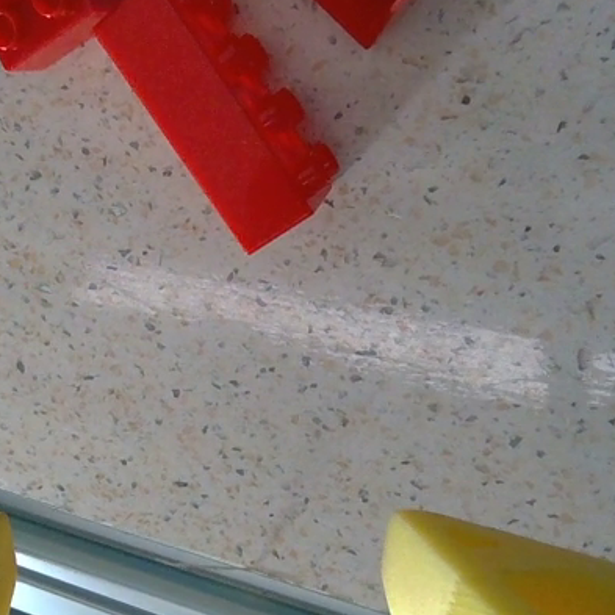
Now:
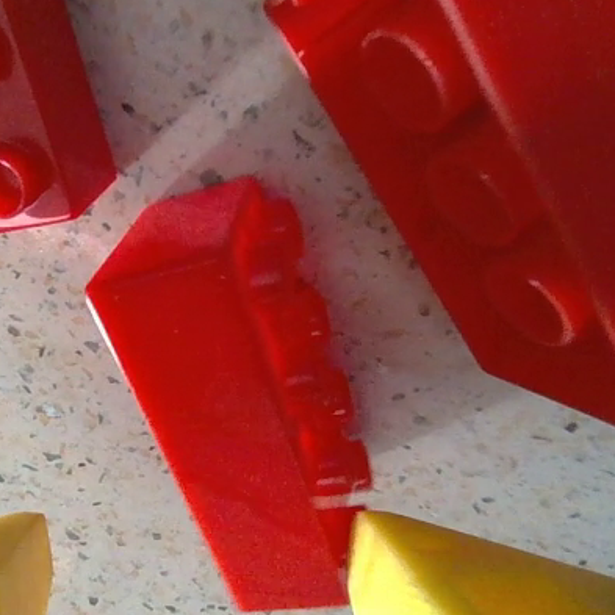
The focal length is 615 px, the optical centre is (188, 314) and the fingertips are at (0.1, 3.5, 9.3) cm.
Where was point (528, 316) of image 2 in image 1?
out of view
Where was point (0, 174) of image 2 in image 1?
out of view
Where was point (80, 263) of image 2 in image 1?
[116, 81]
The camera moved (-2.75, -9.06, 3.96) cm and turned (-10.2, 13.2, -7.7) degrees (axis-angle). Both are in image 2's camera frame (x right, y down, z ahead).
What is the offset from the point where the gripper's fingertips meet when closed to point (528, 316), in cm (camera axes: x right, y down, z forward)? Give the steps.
Match in image 1: out of view, so can't triangulate
Depth ≈ 7.6 cm
Right of the camera = (x − centre x) × depth / focal length = (528 − 188) × 7.6 / 615 = 4.2 cm
Down from the camera = (y − centre y) × depth / focal length = (316 − 314) × 7.6 / 615 = 0.0 cm
Offset = (right, down, depth) − fingertips = (4.2, 0.0, 7.6) − (0.1, 3.5, 9.3) = (4.1, -3.5, -1.7) cm
If I closed now, would that point be between the fingertips? no
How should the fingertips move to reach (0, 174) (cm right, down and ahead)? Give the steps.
Match in image 1: out of view, so can't triangulate
Depth ≈ 8.3 cm
Right of the camera = (x − centre x) × depth / focal length = (0 − 188) × 8.3 / 615 = -2.5 cm
Down from the camera = (y − centre y) × depth / focal length = (174 − 314) × 8.3 / 615 = -1.9 cm
Offset = (right, down, depth) − fingertips = (-2.5, -1.9, 8.3) − (0.1, 3.5, 9.3) = (-2.6, -5.4, -1.0) cm
If I closed now, would that point be between the fingertips? no
